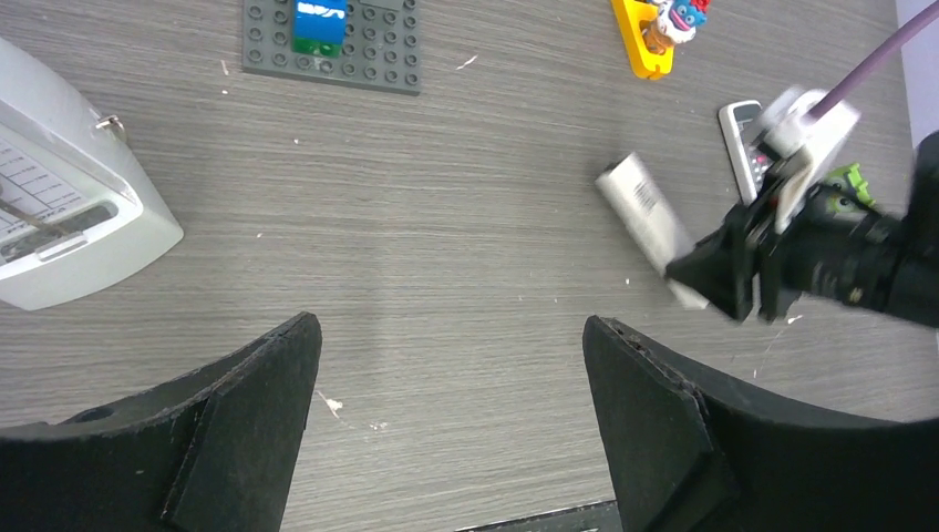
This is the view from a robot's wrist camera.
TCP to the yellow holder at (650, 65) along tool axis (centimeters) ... 36.6
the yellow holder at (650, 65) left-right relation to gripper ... right
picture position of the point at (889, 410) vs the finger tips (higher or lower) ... lower
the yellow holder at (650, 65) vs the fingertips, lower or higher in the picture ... higher
